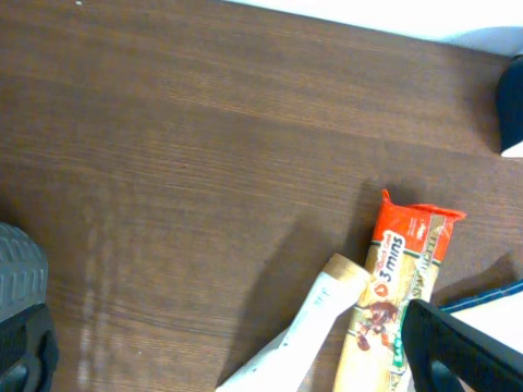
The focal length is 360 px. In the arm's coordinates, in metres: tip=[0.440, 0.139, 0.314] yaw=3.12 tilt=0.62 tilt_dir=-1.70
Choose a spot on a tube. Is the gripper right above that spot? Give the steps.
Tube: pixel (275, 370)
Going straight down, the gripper lands at: (208, 268)
Offset right in the image ≈ 0.072 m
Offset up in the image ≈ -0.107 m
Image right, in the arm's axes = (cos(yaw), sin(yaw)) = (cos(3.12), sin(3.12)) = (-1.000, 0.022)
Image up, in the arm's axes = (-sin(yaw), cos(yaw)) = (-0.022, -1.000)
Move = offset right × image right + offset up × image up = 0.072 × (-1.000, 0.022) + (-0.107) × (-0.022, -1.000) = (-0.070, 0.109) m
New position = tip + move = (0.440, 0.139) + (-0.070, 0.109) = (0.370, 0.248) m
Distance to move = √((-0.070)² + 0.109²) = 0.130 m
Lined up (within 0.02 m)? 0.130 ≥ 0.02, so no
